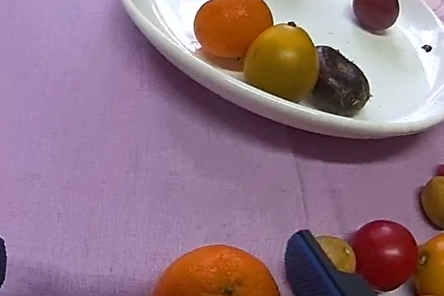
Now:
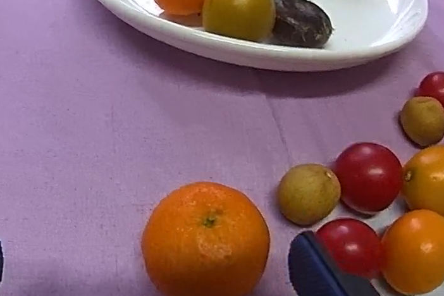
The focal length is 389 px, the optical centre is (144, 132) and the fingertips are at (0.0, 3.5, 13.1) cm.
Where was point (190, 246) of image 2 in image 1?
out of view
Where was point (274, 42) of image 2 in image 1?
[313, 103]
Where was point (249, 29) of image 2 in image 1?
[291, 87]
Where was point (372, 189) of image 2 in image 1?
[386, 269]
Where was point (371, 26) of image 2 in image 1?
[406, 95]
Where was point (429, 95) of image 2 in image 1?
out of view
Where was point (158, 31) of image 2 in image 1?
[196, 72]
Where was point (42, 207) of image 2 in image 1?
[50, 238]
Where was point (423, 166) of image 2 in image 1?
[438, 252]
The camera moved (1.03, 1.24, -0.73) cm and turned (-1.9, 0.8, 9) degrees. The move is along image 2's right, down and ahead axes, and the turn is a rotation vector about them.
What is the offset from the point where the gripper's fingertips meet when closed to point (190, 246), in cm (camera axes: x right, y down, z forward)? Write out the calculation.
Match in image 1: out of view, so can't triangulate
Depth ≈ 11.7 cm
Right of the camera = (x - centre x) × depth / focal length = (190 - 144) × 11.7 / 389 = 1.4 cm
Down from the camera = (y - centre y) × depth / focal length = (246 - 132) × 11.7 / 389 = 3.4 cm
From the fingertips = (right, down, depth) - fingertips = (1.4, 3.4, 11.7) - (0.0, 3.5, 13.1) = (1.4, -0.1, -1.4) cm
Between the fingers? yes
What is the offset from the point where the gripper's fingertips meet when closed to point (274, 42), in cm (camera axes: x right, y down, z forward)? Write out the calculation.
Match in image 1: (313, 103)
Lens distortion: too large to triangulate
Depth ≈ 20.0 cm
Right of the camera ≈ 7.1 cm
Down from the camera ≈ -5.0 cm
From the fingertips = (right, down, depth) - fingertips = (7.1, -5.0, 20.0) - (0.0, 3.5, 13.1) = (7.1, -8.5, 6.9) cm
Between the fingers? no
